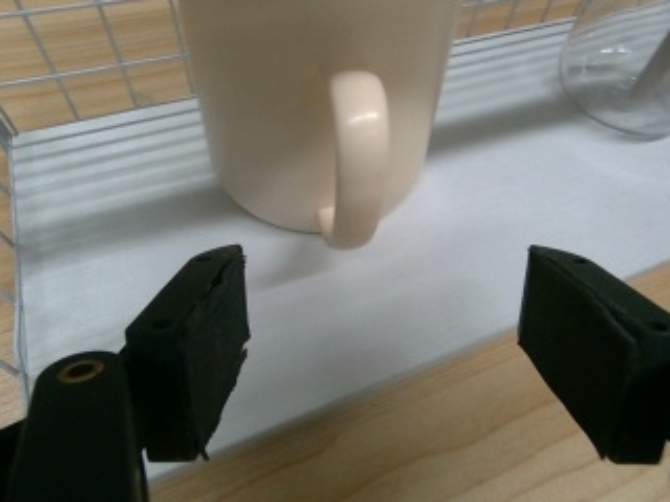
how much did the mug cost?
can't tell from the photo
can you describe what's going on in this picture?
two black gripper fingers are open in front of a cream mug standing on a white surface, with wire mesh behind it and a clear glass off to the right.
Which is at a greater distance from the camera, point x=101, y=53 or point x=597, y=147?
point x=101, y=53
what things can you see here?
a mug, a clear glass, a wire rack, a white liner, a wooden surface and black gripper fingers
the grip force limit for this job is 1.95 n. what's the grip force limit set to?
the grip force limit is 1.95 n.
